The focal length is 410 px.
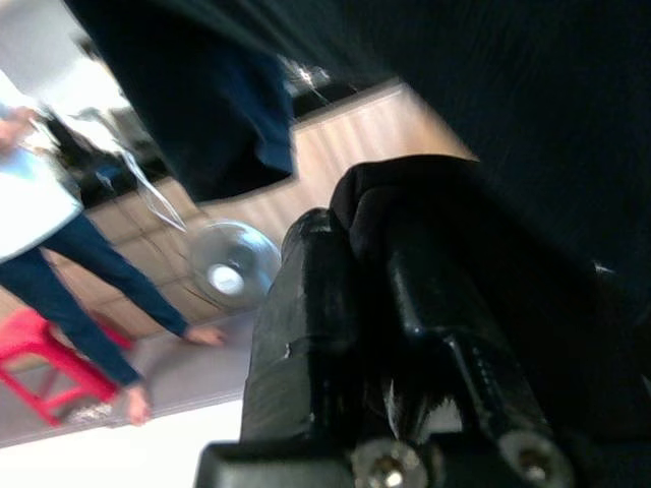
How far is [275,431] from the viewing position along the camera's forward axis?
0.224ft

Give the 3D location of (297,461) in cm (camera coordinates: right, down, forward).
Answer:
(-0.4, 3.1, 5.6)

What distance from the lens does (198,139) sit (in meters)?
0.345

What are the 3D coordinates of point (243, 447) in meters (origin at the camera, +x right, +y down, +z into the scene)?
(-0.012, 0.030, 0.059)

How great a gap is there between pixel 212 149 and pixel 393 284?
31.1 centimetres

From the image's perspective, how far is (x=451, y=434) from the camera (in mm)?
65

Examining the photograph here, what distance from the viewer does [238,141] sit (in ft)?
1.156

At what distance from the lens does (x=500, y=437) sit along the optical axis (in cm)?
6.2

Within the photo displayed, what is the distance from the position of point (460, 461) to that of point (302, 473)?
0.023 meters

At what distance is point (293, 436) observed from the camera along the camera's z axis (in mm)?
66

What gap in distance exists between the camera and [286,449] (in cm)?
5.8

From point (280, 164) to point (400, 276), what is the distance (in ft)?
1.088

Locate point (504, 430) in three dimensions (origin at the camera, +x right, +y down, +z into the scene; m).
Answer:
(0.028, 0.030, 0.064)

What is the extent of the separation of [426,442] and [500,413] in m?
0.015

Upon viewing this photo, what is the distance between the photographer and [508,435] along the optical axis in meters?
0.062

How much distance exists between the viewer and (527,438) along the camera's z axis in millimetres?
61
